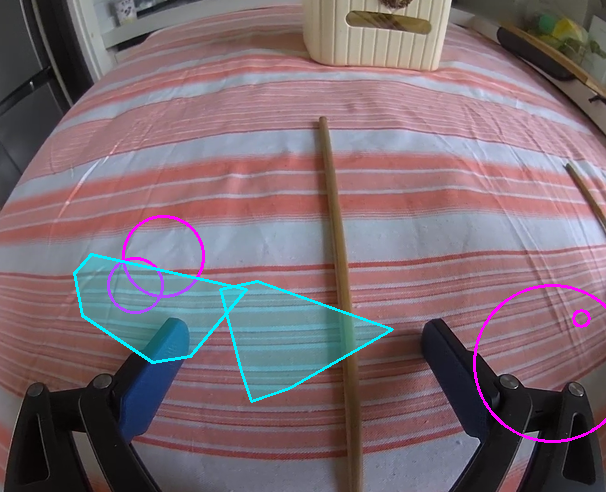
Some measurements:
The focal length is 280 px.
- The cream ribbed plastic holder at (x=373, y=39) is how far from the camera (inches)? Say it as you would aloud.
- nine inches
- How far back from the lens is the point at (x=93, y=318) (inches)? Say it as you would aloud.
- four inches
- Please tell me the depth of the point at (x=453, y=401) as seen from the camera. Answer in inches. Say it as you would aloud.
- three inches
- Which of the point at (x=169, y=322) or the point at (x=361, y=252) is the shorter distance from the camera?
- the point at (x=169, y=322)
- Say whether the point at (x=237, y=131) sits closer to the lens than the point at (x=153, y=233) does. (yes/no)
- no
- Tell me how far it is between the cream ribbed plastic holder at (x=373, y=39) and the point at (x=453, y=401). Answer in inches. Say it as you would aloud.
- twelve inches
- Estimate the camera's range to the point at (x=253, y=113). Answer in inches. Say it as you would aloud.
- eight inches
